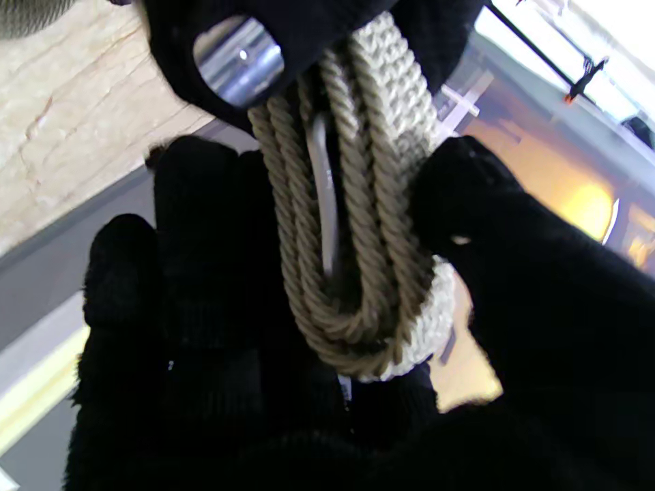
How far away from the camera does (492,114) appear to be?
0.841 metres

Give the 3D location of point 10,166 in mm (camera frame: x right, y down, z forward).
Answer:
(-257, -65, 275)

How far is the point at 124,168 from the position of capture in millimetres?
428

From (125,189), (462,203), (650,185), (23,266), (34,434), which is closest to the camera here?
(462,203)

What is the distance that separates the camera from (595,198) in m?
0.829

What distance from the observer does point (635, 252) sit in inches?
31.02

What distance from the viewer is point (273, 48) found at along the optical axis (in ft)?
0.239

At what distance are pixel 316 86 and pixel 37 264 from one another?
408mm

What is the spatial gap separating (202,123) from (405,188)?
19.61 inches

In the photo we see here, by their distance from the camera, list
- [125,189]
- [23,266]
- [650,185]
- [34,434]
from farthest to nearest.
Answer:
[650,185] → [125,189] → [23,266] → [34,434]

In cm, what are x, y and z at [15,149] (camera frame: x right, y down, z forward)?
(-24.6, -7.6, 26.7)

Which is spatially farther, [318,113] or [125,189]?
[125,189]

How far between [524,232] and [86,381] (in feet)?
0.329

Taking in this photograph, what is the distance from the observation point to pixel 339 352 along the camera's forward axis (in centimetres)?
9.0

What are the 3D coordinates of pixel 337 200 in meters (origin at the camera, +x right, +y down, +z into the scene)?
(0.002, -0.011, 0.091)

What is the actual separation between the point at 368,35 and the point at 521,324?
7.0cm

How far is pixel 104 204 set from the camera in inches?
16.35

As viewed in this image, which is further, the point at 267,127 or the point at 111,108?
the point at 111,108

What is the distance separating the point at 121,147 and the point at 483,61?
891 millimetres

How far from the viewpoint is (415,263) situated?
0.088m

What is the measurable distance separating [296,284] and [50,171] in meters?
0.349

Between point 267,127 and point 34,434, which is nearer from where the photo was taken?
point 267,127

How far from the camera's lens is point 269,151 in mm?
92
